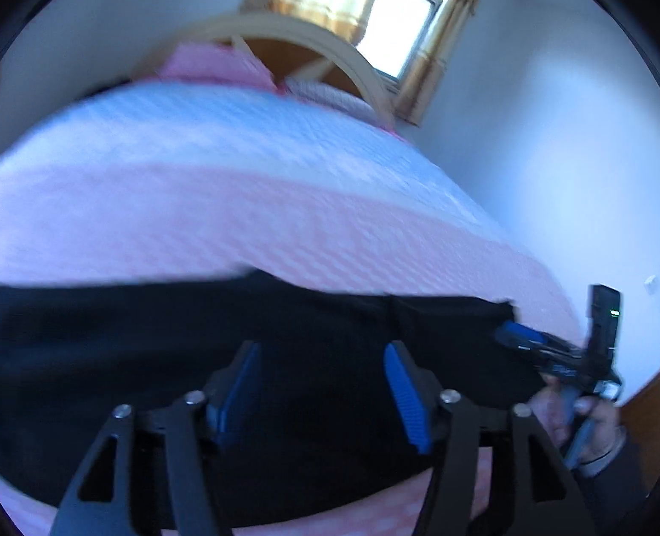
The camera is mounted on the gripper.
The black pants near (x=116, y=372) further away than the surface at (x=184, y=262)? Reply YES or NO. NO
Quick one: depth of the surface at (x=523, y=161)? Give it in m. Approximately 1.369 meters.
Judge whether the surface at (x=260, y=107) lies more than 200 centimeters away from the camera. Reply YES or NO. NO
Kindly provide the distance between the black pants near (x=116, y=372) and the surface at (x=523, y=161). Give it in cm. Straight line: 213.7 centimeters.
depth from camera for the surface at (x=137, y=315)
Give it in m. Somewhere near 0.128 meters.
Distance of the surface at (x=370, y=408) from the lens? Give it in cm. It's 14.6 centimeters away.
